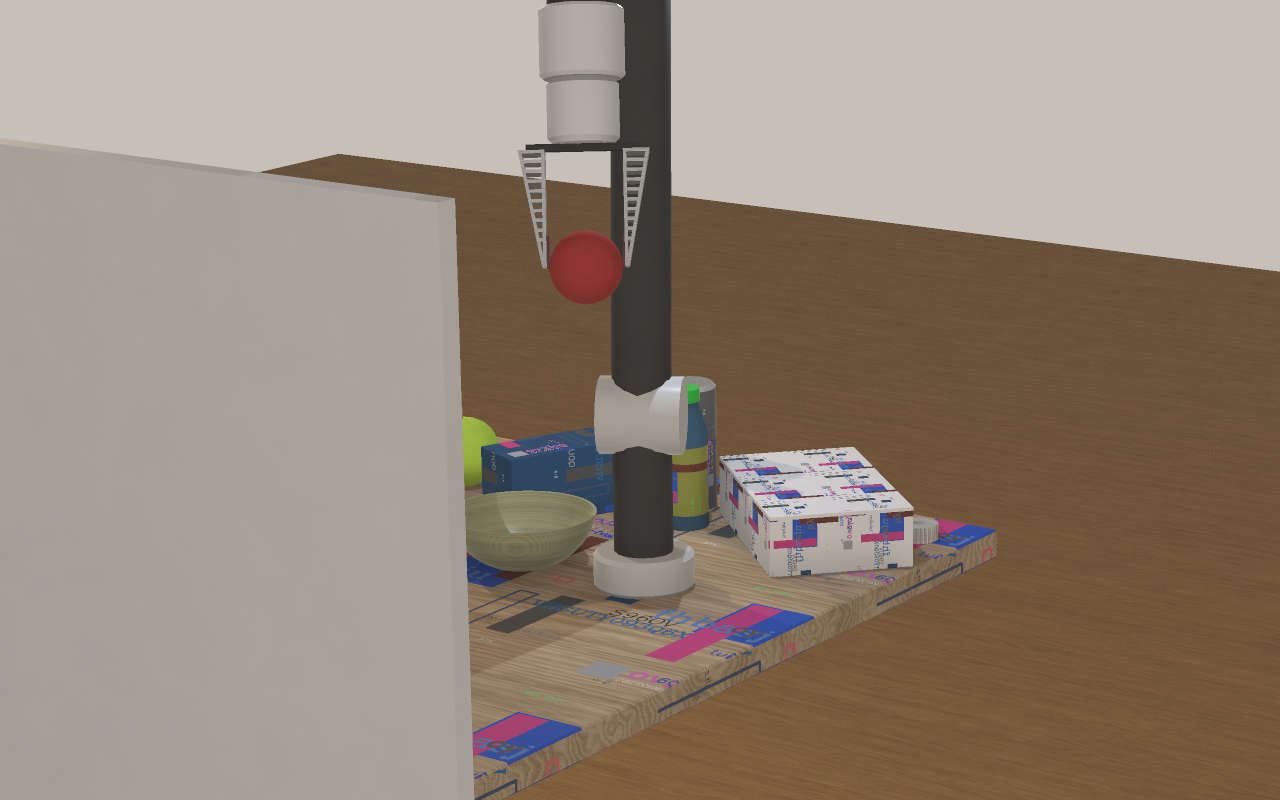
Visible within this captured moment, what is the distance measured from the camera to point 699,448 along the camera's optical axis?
10.563ft

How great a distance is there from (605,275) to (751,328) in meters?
4.70

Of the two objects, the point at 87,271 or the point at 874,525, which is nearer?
the point at 87,271

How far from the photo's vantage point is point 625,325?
299.3 centimetres

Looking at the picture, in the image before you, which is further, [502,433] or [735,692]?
[502,433]

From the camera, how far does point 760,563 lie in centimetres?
312.3

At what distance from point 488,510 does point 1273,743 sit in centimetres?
193.2

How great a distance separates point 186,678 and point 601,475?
680 mm

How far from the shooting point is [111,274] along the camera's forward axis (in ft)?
8.77

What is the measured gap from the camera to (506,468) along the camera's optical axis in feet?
10.63

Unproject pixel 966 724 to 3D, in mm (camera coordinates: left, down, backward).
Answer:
(-487, 484, -4848)

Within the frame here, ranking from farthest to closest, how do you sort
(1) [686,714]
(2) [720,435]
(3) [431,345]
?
(2) [720,435]
(1) [686,714]
(3) [431,345]

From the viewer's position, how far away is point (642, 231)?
297.6 centimetres

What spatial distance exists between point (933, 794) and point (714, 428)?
144.4cm

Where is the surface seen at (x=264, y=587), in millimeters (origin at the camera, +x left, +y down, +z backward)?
(305, 153, -2643)

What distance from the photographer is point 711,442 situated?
10.749 feet

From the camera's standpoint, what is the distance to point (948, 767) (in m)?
4.68
